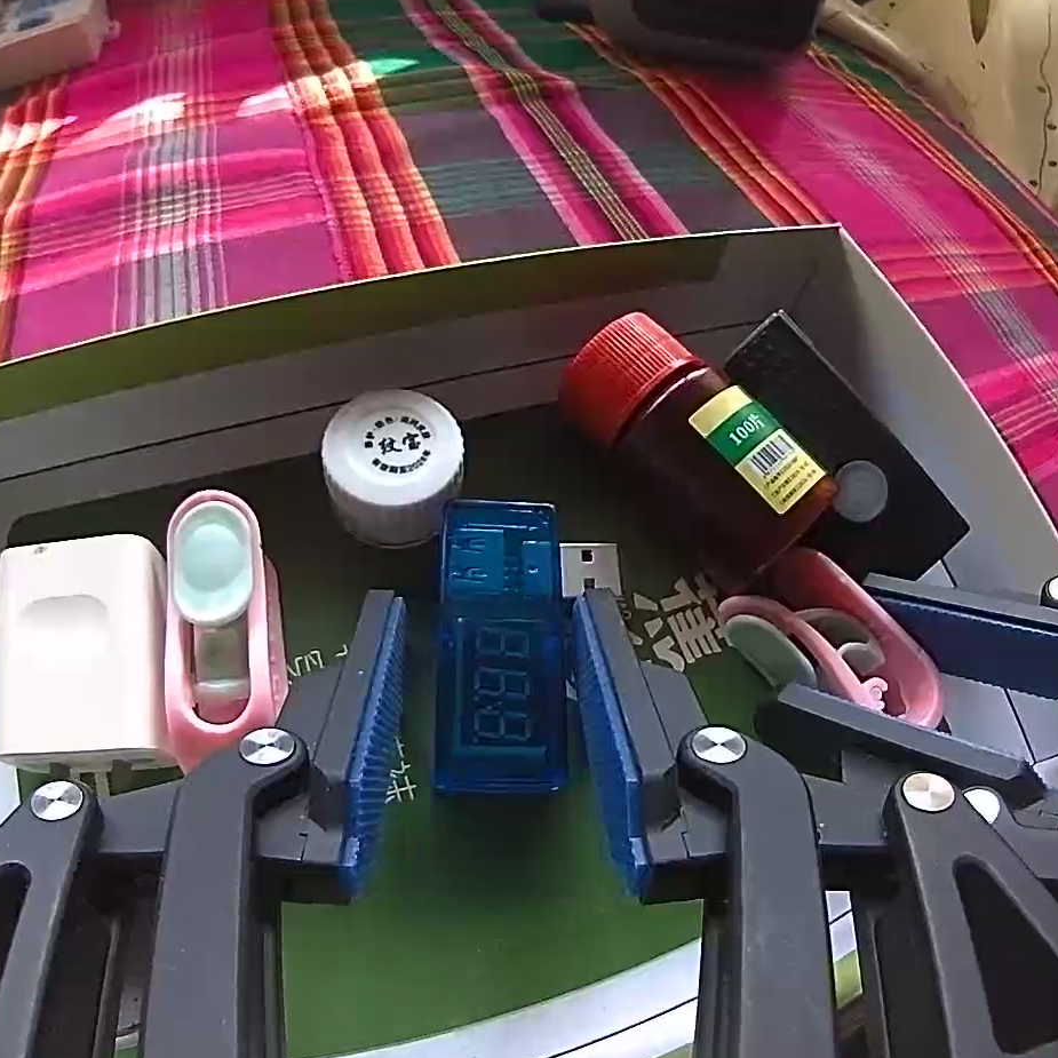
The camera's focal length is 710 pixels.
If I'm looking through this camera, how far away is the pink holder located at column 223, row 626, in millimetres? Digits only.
106
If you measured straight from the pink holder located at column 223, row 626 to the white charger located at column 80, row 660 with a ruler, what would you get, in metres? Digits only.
0.027
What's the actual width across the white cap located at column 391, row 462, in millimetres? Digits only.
26
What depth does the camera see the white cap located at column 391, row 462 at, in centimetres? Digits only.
12.9
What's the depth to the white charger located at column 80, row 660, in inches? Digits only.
3.9
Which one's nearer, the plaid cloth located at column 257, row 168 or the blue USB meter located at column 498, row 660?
blue USB meter
